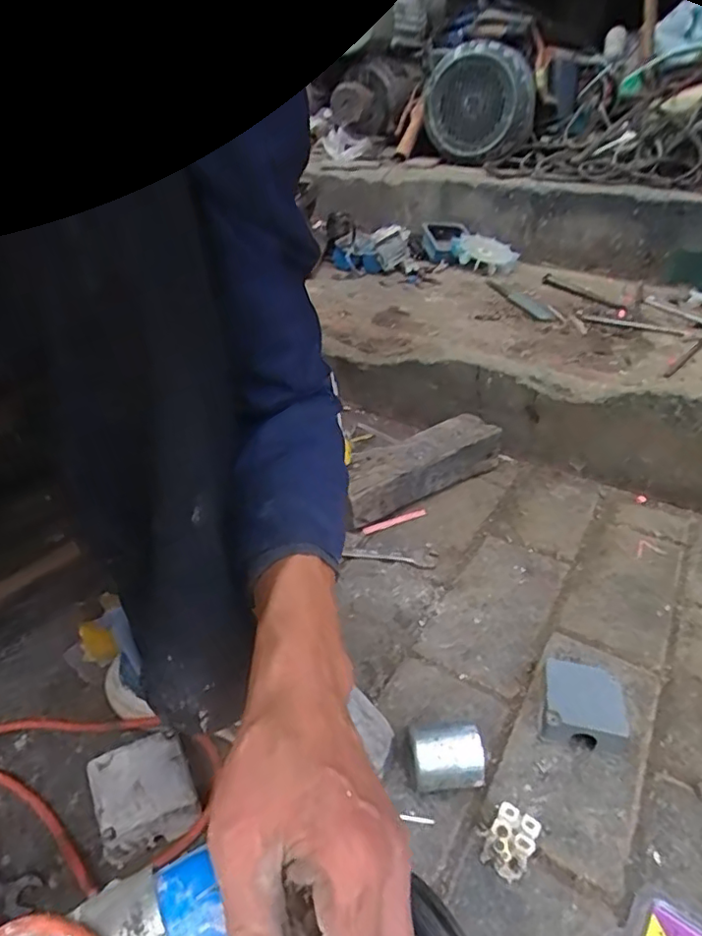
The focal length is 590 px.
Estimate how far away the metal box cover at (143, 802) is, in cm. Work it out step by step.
Opposite edges: (122, 746), (154, 850)
Actual size ≈ 8.8 cm
Size in pixels = √((154 - 122)² + (850 - 746)²) = 109 px
Depth = focal length · actual size / size in pixels = 590 · 8.8 / 109 = 47.6 cm
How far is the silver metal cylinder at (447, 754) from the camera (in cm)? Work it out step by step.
Opposite edges: (411, 758), (485, 758)
Actual size ≈ 6.3 cm
Size in pixels = 485 - 411 = 74 px
Depth = focal length · actual size / size in pixels = 590 · 6.3 / 74 = 50.2 cm
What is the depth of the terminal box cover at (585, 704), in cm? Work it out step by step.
Opposite edges: (589, 665), (589, 748)
Actual size ≈ 7.8 cm
Size in pixels = 748 - 665 = 83 px
Depth = focal length · actual size / size in pixels = 590 · 7.8 / 83 = 55.4 cm
